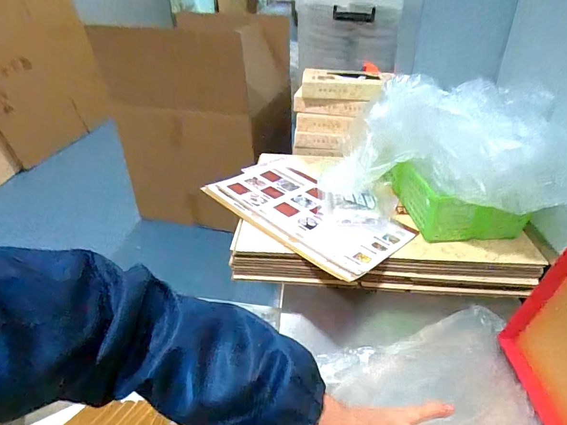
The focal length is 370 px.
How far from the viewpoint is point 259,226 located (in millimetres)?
695

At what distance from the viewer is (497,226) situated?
628mm

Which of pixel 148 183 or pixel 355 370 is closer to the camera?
pixel 355 370

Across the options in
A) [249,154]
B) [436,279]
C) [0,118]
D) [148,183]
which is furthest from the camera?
[0,118]

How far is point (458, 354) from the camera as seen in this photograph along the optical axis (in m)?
0.511

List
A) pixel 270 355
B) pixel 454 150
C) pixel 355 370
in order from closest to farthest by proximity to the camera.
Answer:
pixel 270 355 → pixel 355 370 → pixel 454 150

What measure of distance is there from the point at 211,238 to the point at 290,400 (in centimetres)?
115.9

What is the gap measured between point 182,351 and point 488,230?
1.833 ft

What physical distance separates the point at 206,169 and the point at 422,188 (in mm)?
868

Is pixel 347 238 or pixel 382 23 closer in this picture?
pixel 347 238

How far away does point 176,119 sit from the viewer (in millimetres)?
1357

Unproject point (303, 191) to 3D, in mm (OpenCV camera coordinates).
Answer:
(43, -45, 796)

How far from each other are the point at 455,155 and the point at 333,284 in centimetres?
29.9

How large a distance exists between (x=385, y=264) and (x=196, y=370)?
401mm

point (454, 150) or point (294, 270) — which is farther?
point (294, 270)

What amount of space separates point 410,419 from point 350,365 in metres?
0.134

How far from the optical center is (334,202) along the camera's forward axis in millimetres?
733

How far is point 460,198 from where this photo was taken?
591 mm

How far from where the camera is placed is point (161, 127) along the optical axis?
1.408 m

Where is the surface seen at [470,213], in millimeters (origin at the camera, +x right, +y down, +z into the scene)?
(313, 1, 604)

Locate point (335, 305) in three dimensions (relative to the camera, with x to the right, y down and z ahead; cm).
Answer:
(9.6, 17.0, 68.3)

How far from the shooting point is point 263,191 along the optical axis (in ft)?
2.616

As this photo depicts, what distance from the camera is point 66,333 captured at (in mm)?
258
